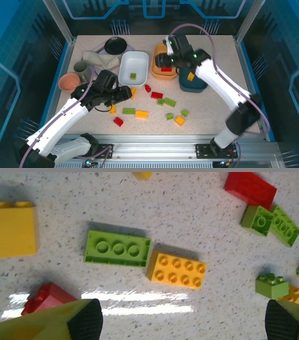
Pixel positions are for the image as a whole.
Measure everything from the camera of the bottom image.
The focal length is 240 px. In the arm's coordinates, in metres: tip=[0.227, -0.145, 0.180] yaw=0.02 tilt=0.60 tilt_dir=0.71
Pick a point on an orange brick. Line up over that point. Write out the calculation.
Orange brick: at (176, 270)
Spot straight below the gripper: (109, 244)
Offset right in the picture ~ 0.068 m
Offset up in the picture ~ -0.032 m
Picture right, in the arm's axes = (cos(yaw), sin(yaw)) = (cos(0.02), sin(0.02)) = (1.000, 0.020)
Picture up, in the arm's axes = (-sin(yaw), cos(yaw)) = (-0.020, 1.000)
Move = offset right * picture right + offset up * picture up = 0.068 * (1.000, 0.020) + (-0.032) * (-0.020, 1.000) = (0.069, -0.031) m
Goal = tip + move = (0.227, -0.145) + (0.069, -0.031) = (0.296, -0.176) m
Length of the move = sqrt(0.069**2 + (-0.031)**2) = 0.076 m
Lined up already (within 0.02 m)? 0.076 >= 0.02, so no
